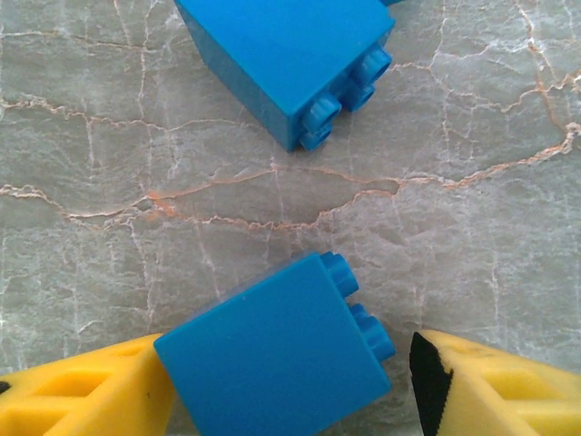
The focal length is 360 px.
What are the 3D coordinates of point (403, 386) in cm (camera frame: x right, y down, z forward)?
(3.4, 4.8, 10.1)

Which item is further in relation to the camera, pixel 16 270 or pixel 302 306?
pixel 16 270

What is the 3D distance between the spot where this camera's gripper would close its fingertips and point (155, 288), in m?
0.04

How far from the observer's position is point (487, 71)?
10.6cm

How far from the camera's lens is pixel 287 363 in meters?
0.07

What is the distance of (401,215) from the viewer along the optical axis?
0.10 meters

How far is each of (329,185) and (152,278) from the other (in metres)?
0.06

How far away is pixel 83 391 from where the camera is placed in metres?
0.07

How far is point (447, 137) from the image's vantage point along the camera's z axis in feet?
0.34

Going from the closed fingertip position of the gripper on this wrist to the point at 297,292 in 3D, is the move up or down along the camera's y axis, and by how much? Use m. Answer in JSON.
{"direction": "up", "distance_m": 0.020}

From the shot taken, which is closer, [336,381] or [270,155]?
[336,381]

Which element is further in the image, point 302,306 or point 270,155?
point 270,155

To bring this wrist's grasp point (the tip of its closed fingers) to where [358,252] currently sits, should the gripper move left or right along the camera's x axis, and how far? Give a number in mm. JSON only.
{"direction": "right", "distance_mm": 20}

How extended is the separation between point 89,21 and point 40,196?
55mm

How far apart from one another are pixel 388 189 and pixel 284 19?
0.178ft

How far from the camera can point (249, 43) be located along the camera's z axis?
0.07 meters

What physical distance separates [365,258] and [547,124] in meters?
0.07

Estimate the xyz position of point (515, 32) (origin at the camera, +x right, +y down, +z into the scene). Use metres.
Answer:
(0.069, -0.056, 0.107)

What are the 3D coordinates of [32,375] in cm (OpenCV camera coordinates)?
(-5.1, 3.1, 7.1)

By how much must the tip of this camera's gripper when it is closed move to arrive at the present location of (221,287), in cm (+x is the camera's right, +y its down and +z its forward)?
(-2.0, -1.5, 1.0)

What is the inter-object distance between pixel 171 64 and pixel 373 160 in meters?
0.07

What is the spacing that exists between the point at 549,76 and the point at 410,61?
0.04 metres

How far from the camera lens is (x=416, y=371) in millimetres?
87

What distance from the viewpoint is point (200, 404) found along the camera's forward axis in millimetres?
71

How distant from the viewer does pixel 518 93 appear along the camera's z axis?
0.11 m
